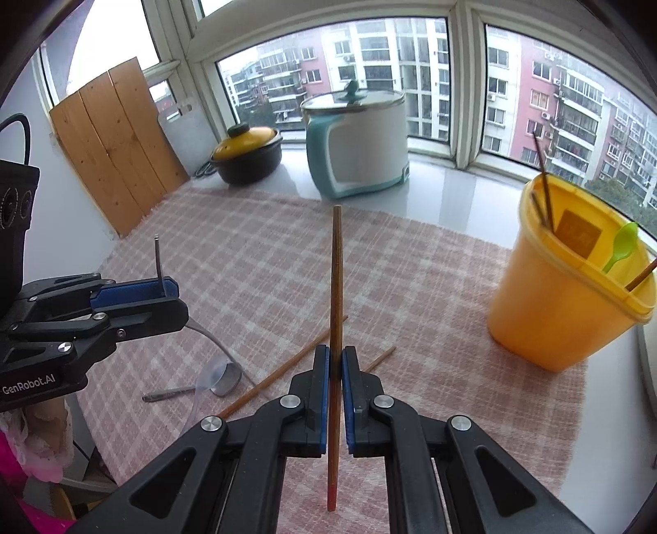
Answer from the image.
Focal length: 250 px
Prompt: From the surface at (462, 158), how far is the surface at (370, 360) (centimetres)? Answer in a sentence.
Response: The real-world distance between the surface at (462, 158) and the surface at (370, 360) is approximately 42.0 centimetres.

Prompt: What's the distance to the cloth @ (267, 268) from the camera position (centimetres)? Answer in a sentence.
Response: The estimated depth of the cloth @ (267, 268) from the camera is 32.6 centimetres.

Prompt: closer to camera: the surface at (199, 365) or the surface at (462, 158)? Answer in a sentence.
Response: Comparing the surface at (199, 365) with the surface at (462, 158), the nearer to the camera is the surface at (199, 365).

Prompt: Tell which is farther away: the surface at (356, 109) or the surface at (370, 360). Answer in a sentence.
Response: Checking the surface at (356, 109) against the surface at (370, 360), the farther from the camera turns out to be the surface at (356, 109).

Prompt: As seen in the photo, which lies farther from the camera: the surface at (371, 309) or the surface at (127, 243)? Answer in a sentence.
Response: Ranking the surface at (371, 309) and the surface at (127, 243) by depth, the farther comes out as the surface at (127, 243).

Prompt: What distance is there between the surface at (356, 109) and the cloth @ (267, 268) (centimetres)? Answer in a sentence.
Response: The direct distance between the surface at (356, 109) and the cloth @ (267, 268) works out to 24.6 centimetres.

